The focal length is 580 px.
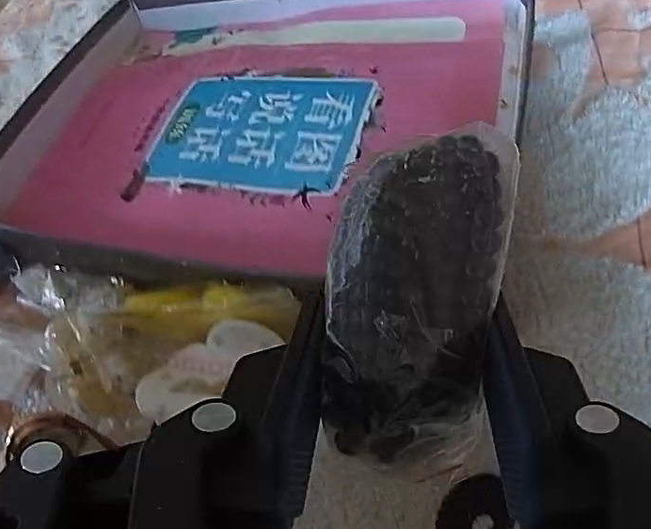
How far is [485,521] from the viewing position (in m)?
0.167

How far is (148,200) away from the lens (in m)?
0.298

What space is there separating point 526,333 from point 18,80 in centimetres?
46.1

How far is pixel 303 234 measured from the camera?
0.848ft

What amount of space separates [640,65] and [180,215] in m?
0.254

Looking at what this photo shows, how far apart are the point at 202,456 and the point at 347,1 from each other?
0.340 metres

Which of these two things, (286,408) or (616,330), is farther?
(616,330)

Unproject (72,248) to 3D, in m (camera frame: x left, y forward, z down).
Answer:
(0.115, 0.246, -0.003)

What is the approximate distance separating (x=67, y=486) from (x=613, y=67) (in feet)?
0.988

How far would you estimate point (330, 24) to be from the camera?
1.158 feet

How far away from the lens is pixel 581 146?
0.243 m

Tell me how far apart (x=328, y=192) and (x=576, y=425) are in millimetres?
208

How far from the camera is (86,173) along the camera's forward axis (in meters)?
0.329

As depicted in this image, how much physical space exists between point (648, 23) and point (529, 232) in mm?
171

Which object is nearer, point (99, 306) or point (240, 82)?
point (99, 306)

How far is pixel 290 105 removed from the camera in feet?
1.016

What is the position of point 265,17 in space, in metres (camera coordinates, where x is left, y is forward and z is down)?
(0.045, 0.379, -0.171)

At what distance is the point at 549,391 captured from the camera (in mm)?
83

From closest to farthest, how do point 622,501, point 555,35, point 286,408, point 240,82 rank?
point 622,501
point 286,408
point 555,35
point 240,82

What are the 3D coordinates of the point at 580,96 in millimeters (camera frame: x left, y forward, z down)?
(-127, 260, -82)

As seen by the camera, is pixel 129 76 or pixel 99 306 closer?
pixel 99 306

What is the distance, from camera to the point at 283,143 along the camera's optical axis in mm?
296

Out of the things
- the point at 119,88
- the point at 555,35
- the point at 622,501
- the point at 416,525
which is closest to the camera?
the point at 622,501
